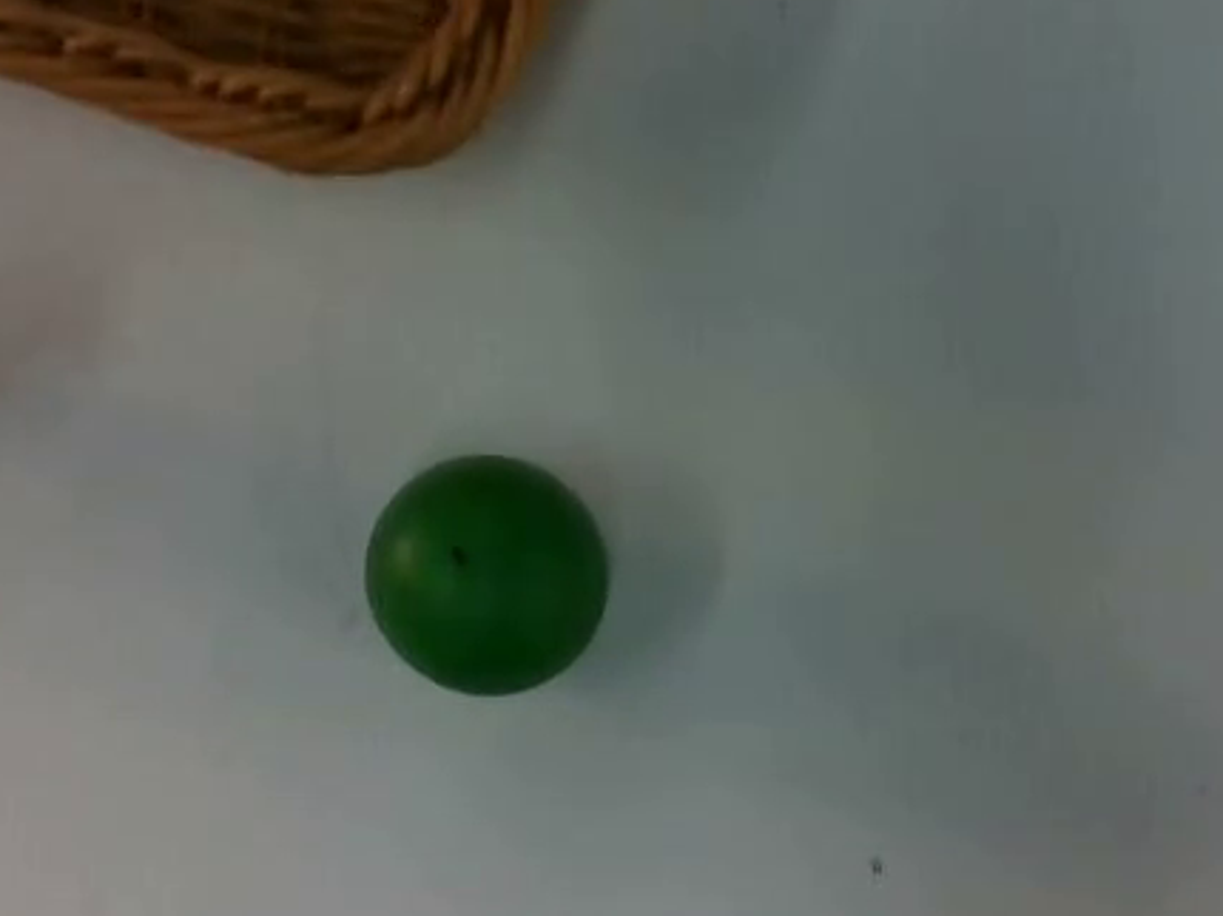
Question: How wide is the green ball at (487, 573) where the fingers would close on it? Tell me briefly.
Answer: The green ball at (487, 573): about 4.5cm.

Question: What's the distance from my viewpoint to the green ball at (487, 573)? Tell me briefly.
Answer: The depth is 30.7cm.

